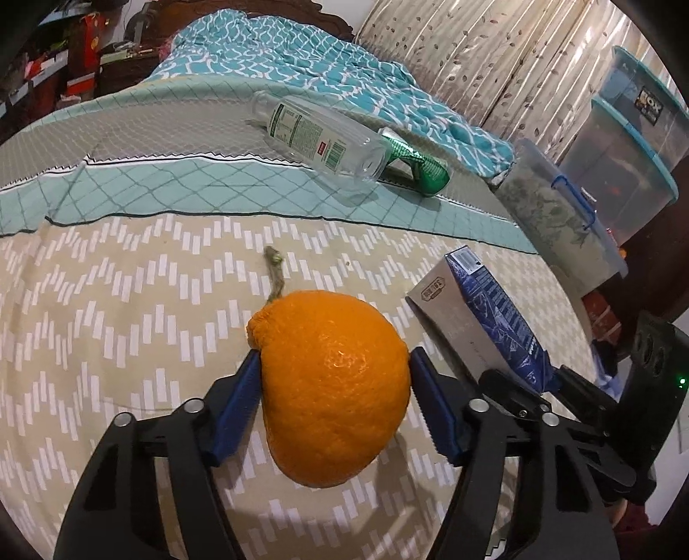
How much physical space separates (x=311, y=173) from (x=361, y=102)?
0.405 m

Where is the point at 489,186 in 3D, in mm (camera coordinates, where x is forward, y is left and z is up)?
(692, -480, 327)

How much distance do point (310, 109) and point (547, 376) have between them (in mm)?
304

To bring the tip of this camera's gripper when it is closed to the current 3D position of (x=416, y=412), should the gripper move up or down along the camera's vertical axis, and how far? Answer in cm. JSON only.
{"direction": "down", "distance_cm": 4.0}

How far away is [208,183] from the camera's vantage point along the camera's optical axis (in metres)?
0.186

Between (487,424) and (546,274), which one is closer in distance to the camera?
(487,424)

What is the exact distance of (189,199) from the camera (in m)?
0.168

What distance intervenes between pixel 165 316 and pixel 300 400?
0.085m

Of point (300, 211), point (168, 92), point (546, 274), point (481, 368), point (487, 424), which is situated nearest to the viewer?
point (487, 424)

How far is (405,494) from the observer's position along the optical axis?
0.111m

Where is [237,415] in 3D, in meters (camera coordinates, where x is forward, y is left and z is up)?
(0.077, 0.034, -0.042)

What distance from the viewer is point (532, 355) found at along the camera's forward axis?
13.7cm

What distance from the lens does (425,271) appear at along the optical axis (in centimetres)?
22.5

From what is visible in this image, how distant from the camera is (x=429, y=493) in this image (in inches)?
4.53

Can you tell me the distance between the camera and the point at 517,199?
601mm

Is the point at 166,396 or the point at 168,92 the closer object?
the point at 166,396

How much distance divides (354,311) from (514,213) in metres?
0.754

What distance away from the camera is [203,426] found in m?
0.065

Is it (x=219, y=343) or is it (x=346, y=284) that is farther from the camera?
(x=346, y=284)

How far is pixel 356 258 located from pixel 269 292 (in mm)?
76

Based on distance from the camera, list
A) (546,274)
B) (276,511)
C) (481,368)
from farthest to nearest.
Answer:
(546,274), (481,368), (276,511)

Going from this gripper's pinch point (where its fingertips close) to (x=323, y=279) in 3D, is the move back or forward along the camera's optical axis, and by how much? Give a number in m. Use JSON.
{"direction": "forward", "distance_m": 0.044}

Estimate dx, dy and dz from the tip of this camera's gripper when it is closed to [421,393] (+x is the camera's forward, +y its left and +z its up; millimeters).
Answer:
(-33, -34, -7)

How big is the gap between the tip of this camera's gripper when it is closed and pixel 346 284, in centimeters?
6.3

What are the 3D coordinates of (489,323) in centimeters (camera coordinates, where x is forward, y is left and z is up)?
(14.6, -9.5, -2.1)

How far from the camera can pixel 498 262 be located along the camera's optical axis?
0.312 metres

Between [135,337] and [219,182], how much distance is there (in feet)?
0.472
